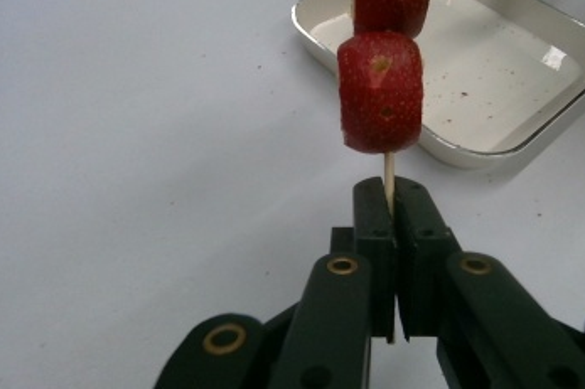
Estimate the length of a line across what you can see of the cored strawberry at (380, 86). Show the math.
Physical span ≈ 2.5 cm
Edge pixels: (380, 32), (380, 152)
Span in pixels = 152 - 32 = 120 px
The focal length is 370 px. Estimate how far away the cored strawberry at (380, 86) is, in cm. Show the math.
Distance = focal length · physical span / span in pixels = 370 · 2.5 / 120 = 7.7 cm
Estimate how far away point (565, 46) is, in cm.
23.3
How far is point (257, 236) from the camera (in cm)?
14.6
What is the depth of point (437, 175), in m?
0.17
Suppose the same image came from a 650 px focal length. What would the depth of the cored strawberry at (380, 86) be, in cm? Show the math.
Distance = focal length · physical span / span in pixels = 650 · 2.5 / 120 = 13.5 cm
